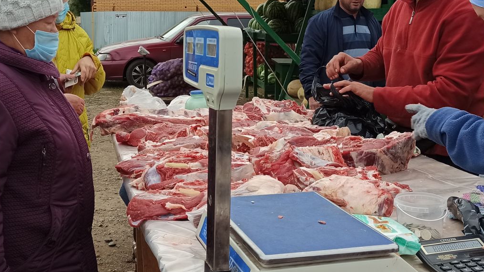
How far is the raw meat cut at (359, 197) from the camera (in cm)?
204.5
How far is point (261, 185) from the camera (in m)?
2.148
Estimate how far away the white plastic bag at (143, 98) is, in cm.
423.8
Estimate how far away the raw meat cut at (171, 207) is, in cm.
209.0
